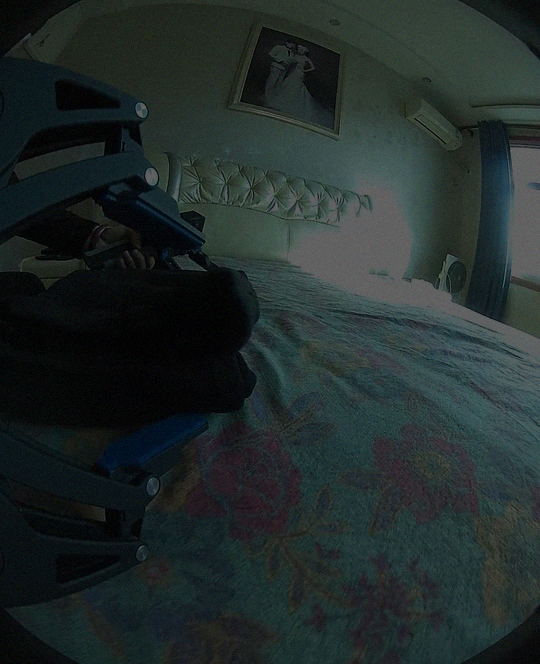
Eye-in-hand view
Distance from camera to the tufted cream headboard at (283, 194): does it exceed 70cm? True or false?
True
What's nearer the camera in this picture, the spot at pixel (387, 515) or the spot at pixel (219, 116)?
The spot at pixel (387, 515) is nearer.
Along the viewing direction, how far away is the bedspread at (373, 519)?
The camera is 8.0cm from the bedspread at (373, 519).
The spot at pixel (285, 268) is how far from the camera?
Estimated at 109.6cm.
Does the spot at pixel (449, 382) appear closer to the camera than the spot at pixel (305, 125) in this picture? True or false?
True
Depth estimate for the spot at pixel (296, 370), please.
Somewhere near 21.0cm.
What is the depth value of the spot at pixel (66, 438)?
Somewhere near 9.2cm.
